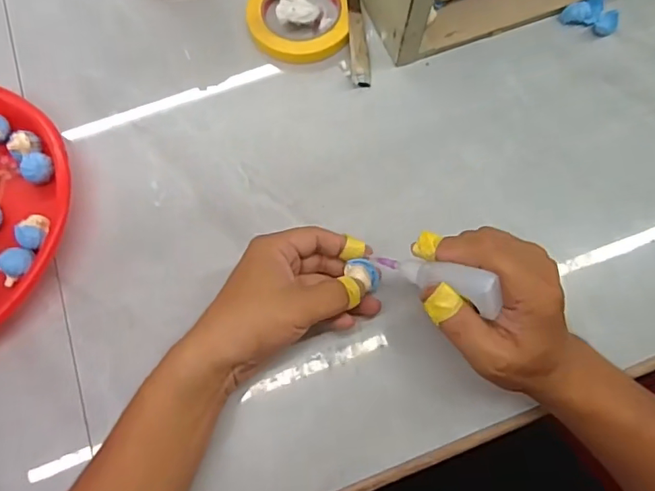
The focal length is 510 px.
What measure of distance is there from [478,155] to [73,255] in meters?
0.369

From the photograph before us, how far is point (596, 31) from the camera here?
1.623 ft

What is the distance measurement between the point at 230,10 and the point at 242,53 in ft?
0.171

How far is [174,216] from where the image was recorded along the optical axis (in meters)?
0.441

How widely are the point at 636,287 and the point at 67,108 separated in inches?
20.58

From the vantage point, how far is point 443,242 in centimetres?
33.4

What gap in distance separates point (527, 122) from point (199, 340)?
1.144ft

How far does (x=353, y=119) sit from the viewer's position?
18.56 inches

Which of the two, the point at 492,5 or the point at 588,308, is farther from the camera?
the point at 492,5

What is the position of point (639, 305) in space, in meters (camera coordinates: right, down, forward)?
(0.244, 0.045, 0.423)

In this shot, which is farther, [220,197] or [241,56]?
[241,56]

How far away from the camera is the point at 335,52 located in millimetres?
477

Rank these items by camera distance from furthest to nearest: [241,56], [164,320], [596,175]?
[241,56]
[596,175]
[164,320]

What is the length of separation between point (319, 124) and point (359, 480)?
29.7 cm

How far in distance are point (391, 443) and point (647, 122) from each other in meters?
0.368

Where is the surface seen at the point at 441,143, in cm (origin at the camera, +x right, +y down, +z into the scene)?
(10.4, -9.6, 46.9)

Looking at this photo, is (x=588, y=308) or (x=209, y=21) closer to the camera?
(x=588, y=308)

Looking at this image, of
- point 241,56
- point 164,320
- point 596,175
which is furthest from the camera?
point 241,56

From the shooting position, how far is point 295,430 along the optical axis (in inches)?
15.56

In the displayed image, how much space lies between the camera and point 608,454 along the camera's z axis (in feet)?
1.234

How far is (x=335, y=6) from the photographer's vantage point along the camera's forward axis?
0.492 m

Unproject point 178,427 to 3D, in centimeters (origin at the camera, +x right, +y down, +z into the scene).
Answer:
(-9.6, 11.4, 33.3)

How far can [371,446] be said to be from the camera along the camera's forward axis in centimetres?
39.9
